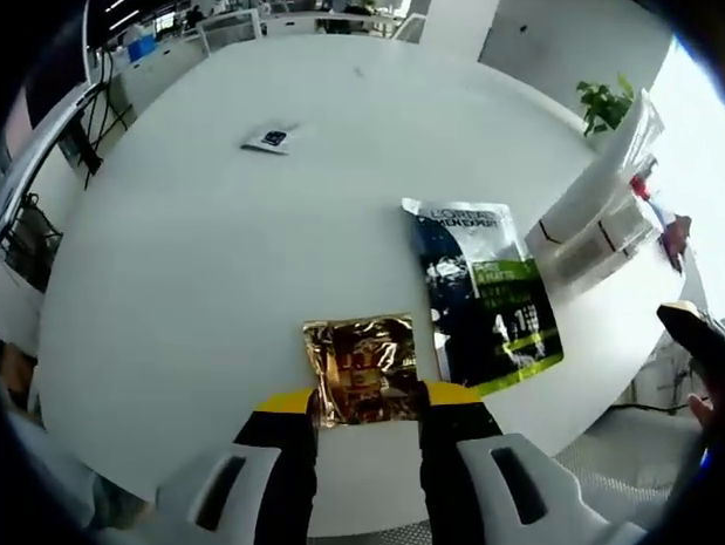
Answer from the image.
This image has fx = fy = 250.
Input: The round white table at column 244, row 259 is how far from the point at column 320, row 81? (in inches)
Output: 13.5
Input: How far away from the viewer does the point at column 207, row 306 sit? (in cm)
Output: 14.2
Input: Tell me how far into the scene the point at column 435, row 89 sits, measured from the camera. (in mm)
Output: 360
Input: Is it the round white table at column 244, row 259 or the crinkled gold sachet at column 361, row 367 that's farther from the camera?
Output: round white table
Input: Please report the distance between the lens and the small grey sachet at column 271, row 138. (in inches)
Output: 8.8
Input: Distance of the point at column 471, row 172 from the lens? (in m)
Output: 0.238
